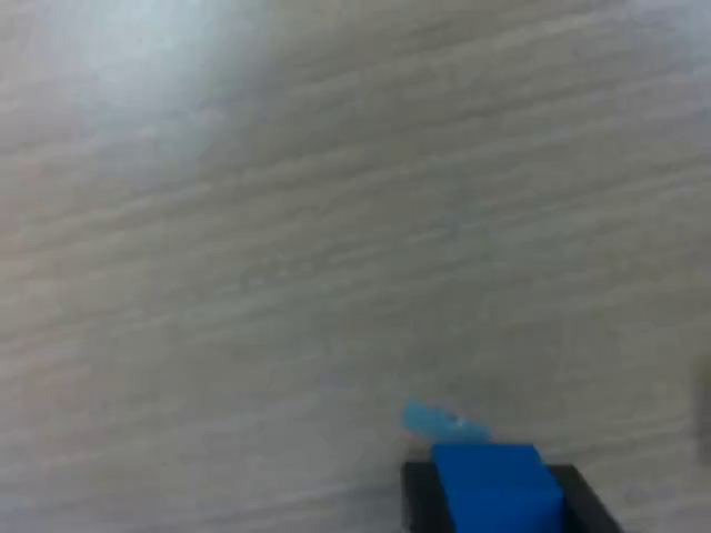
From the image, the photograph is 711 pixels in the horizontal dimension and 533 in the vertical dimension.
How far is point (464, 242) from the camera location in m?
0.166

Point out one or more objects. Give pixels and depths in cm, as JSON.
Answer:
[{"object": "blue cube", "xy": [497, 491], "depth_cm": 14.6}]

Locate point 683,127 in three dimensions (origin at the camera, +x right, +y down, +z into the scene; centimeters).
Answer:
(7.7, -3.3, 16.0)

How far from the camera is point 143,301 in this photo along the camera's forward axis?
0.563 feet

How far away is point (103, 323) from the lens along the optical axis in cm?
17.3

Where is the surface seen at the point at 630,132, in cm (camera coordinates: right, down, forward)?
(6.5, -3.2, 16.0)

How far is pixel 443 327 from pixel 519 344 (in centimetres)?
1.9

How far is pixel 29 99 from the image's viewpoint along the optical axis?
0.164 meters

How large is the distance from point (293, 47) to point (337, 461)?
104 mm

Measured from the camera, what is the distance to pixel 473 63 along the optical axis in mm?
159

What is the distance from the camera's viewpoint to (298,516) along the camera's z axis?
179 millimetres

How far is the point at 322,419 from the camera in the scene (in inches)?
6.88

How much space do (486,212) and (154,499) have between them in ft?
0.372

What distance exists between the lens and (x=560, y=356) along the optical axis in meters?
0.170

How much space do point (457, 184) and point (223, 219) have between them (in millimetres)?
58
